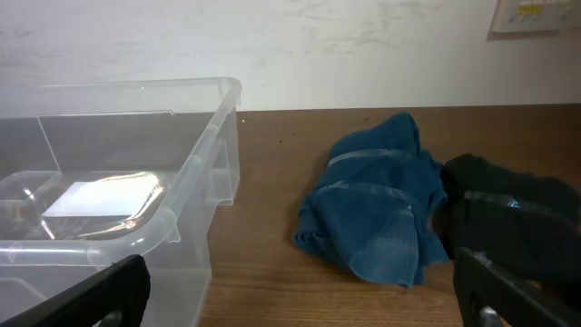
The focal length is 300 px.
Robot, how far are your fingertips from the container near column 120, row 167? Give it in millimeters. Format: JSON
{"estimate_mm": 430}
